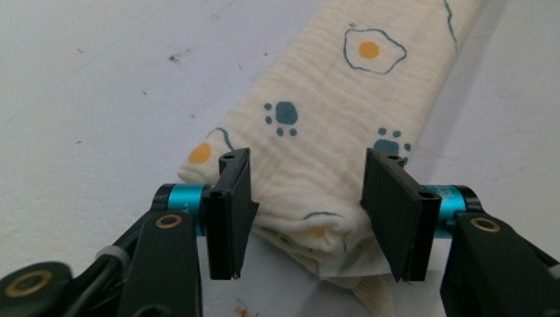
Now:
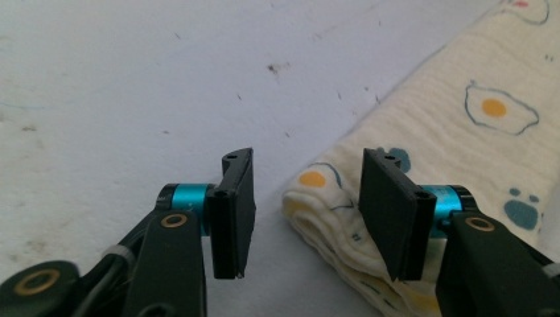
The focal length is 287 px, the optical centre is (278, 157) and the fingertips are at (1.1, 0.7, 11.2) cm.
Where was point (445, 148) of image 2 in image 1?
[327, 96]
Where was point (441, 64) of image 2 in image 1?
[323, 12]
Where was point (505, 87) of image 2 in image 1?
[381, 25]
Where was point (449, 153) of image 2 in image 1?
[331, 101]
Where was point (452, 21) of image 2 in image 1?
out of view
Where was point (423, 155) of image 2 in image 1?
[308, 105]
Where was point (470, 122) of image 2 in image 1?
[348, 67]
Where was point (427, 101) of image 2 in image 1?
[309, 52]
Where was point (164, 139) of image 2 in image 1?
[78, 148]
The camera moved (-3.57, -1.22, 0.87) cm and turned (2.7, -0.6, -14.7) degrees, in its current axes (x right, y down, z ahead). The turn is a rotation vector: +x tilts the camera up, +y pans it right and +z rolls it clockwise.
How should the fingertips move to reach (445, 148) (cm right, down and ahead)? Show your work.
Match in image 1: (327, 96)
Lens distortion: small
With the camera's turn undone = (327, 96) rotated by (-2.7, 0.6, 14.7) degrees = (342, 124)
Shift in x = 342 - 445 = -103 px
Pixels from centre = 342 - 278 = 64 px
Depth = (focal length · move right - pixels from centre · move ahead) / shift = (287 · (-3.57) - 64 · 0.87) / (-103) = (-1024.59 - 55.68) / (-103) = -1080.27 / (-103) = 10.5 cm
Right of the camera = (x - centre x) · depth / focal length = (445 - 278) · 10.5 / 287 = 6.1 cm
Down from the camera = (y - centre y) · depth / focal length = (148 - 157) · 10.5 / 287 = -0.3 cm
Offset = (right, down, depth) - fingertips = (6.1, -0.3, 10.5) - (1.1, 0.7, 11.2) = (5.0, -1.0, -0.7) cm
If I closed now, would that point be between the fingertips? no
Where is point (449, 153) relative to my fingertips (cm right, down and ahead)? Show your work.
Match in image 1: (331, 101)
Lens distortion: small
With the camera's turn undone = (331, 101) rotated by (-2.7, 0.6, 14.7) degrees = (344, 130)
Shift in x = 344 - 449 = -105 px
Pixels from centre = 344 - 278 = 66 px
Depth = (focal length · move right - pixels from centre · move ahead) / shift = (287 · (-3.57) - 66 · 0.87) / (-105) = (-1024.59 - 57.42) / (-105) = -1082.01 / (-105) = 10.3 cm
Right of the camera = (x - centre x) · depth / focal length = (449 - 278) · 10.3 / 287 = 6.1 cm
Down from the camera = (y - centre y) · depth / focal length = (153 - 157) · 10.3 / 287 = -0.1 cm
Offset = (right, down, depth) - fingertips = (6.1, -0.1, 10.3) - (1.1, 0.7, 11.2) = (5.0, -0.8, -0.9) cm
If I closed now, would that point be between the fingertips? no
